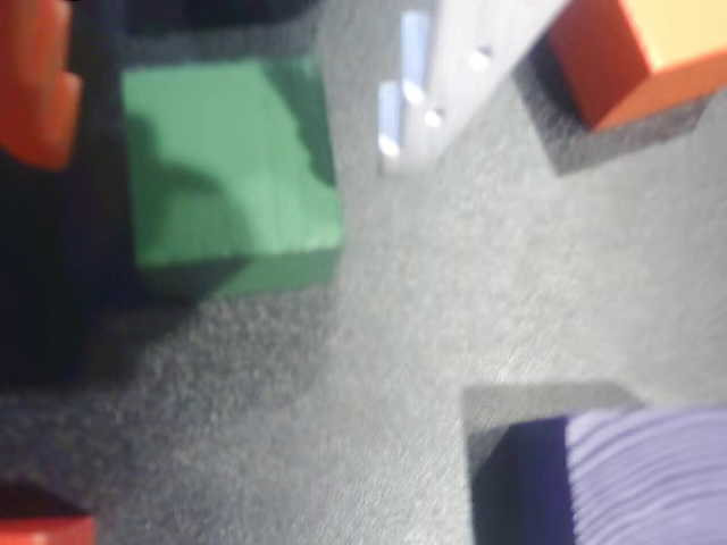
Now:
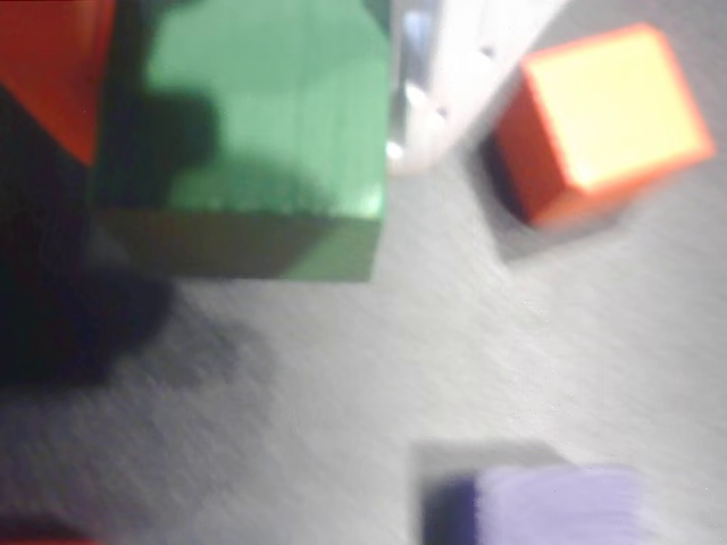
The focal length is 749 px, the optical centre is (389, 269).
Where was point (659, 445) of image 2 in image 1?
out of view
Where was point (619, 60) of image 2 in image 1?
out of view
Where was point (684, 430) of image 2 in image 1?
out of view
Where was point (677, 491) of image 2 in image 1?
out of view
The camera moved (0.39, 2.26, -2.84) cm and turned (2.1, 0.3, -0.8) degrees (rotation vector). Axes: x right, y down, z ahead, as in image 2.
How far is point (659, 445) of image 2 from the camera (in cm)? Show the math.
Same point in image 1: out of view, so can't triangulate
Estimated depth ≈ 11.2 cm
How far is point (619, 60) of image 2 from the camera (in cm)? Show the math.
Same point in image 1: out of view, so can't triangulate
Estimated depth ≈ 10.0 cm
